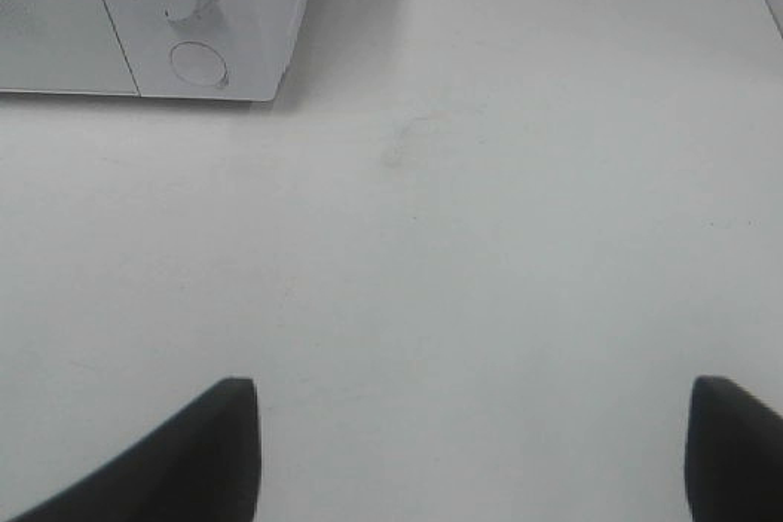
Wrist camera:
the round button seen at (199, 64) span across: 0.035 metres.
the round button seen at (199, 64) depth estimate: 0.491 metres.
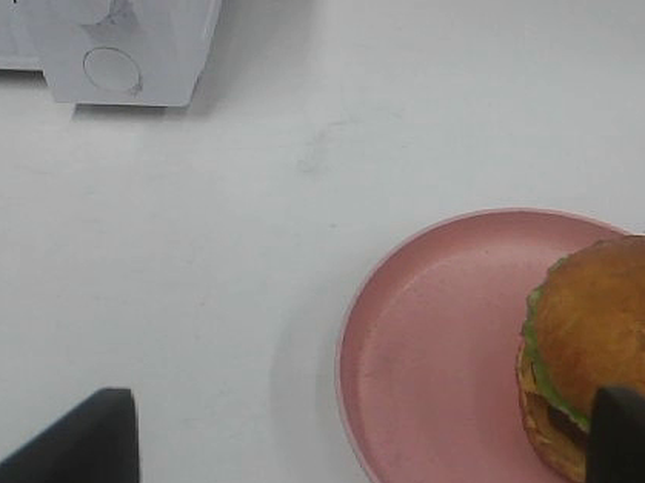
the round button seen at (113, 71) depth estimate: 0.497 metres.
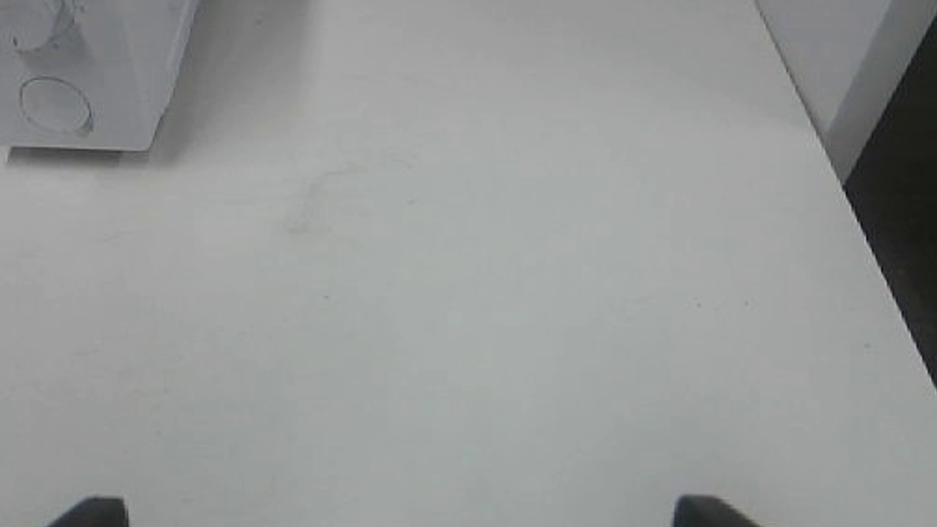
the round button seen at (56, 105) depth estimate: 0.491 metres.
